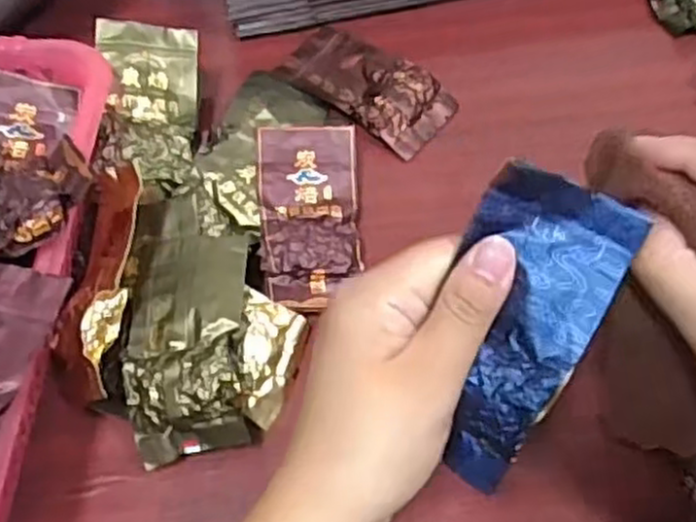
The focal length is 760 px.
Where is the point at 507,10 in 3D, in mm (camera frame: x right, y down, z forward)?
(113, -177, 530)

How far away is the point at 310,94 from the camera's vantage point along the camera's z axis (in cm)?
48.0

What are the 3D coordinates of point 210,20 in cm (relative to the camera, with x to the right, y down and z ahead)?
(-9.8, -17.1, 54.0)

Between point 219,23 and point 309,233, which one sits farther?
point 219,23

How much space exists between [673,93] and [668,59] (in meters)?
0.03

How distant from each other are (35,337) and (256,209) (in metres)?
0.14

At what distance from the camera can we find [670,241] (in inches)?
10.50

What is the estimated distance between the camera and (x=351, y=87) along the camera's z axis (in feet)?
1.59

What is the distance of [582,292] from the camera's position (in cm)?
26.2

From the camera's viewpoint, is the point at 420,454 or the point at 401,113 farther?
the point at 401,113

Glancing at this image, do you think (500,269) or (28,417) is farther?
(28,417)

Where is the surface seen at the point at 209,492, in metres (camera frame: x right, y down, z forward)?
(-0.064, 0.108, 0.358)

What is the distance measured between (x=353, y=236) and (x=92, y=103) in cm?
15.5

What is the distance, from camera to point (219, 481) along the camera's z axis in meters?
0.36

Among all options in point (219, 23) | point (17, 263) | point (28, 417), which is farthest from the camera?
point (219, 23)

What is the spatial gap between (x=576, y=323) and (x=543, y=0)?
1.132 feet

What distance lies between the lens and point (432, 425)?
0.25 meters

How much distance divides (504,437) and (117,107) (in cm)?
29.5

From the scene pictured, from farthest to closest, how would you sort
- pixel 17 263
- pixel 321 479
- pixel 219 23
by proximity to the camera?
pixel 219 23, pixel 17 263, pixel 321 479

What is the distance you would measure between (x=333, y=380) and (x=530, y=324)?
7.1 cm

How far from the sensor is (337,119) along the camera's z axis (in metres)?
0.48

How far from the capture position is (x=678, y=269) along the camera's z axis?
0.27 metres

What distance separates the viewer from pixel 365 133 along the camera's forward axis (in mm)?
464
